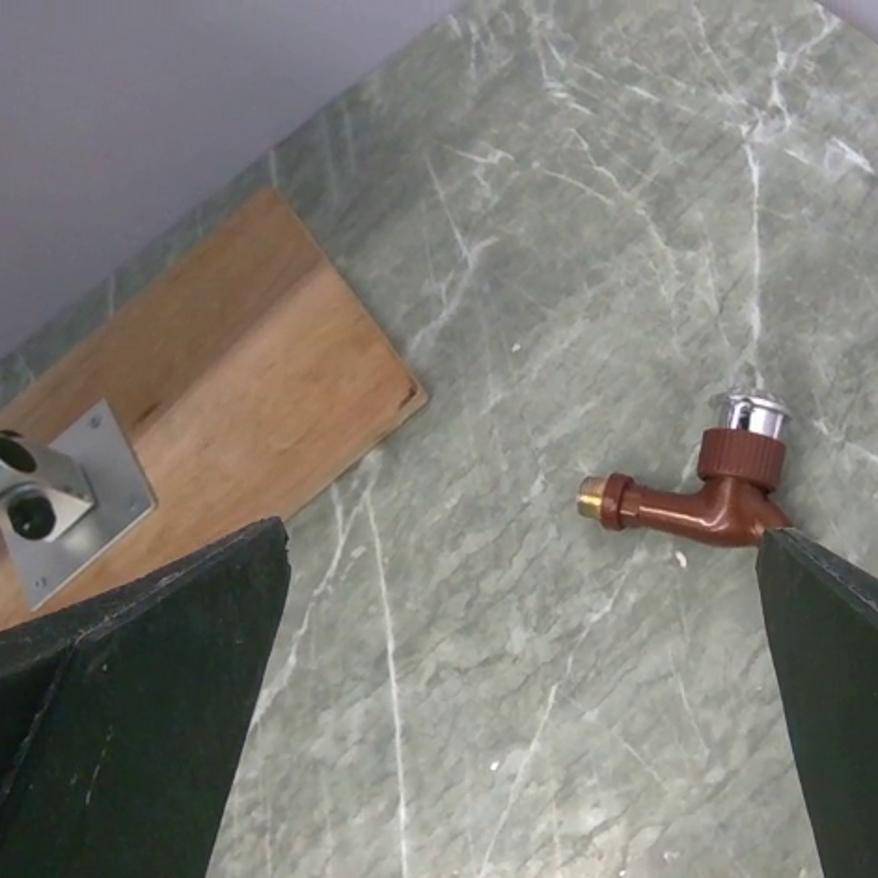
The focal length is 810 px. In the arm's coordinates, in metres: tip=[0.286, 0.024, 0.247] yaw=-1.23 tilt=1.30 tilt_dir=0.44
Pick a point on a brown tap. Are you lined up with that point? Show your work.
Brown tap: at (724, 513)
Where the gripper would land if lowered straight down: (729, 689)
Error right in the image ≈ 0.007 m
Error up in the image ≈ 0.072 m
Image right, in the arm's axes = (cos(yaw), sin(yaw)) = (cos(-1.23), sin(-1.23)) = (0.334, -0.942)
Image up, in the arm's axes = (-sin(yaw), cos(yaw)) = (0.942, 0.334)
Move = error right × image right + error up × image up = 0.007 × (0.334, -0.942) + 0.072 × (0.942, 0.334) = (0.070, 0.017) m
Target = tip + move = (0.286, 0.024) + (0.070, 0.017) = (0.356, 0.041) m
Length of the move = √(0.070² + 0.017²) = 0.072 m
Lined up (within 0.02 m)? 0.072 ≥ 0.02, so no
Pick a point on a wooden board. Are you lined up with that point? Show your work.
Wooden board: at (246, 368)
Where the gripper would land if lowered straight down: (729, 689)
Error right in the image ≈ -0.274 m
Error up in the image ≈ 0.199 m
Image right, in the arm's axes = (cos(yaw), sin(yaw)) = (cos(-1.23), sin(-1.23)) = (0.334, -0.942)
Image up, in the arm's axes = (-sin(yaw), cos(yaw)) = (0.942, 0.334)
Move = error right × image right + error up × image up = -0.274 × (0.334, -0.942) + 0.199 × (0.942, 0.334) = (0.096, 0.325) m
Target = tip + move = (0.286, 0.024) + (0.096, 0.325) = (0.382, 0.349) m
Length of the move = √(0.096² + 0.325²) = 0.339 m
Lined up (within 0.02 m)? 0.339 ≥ 0.02, so no
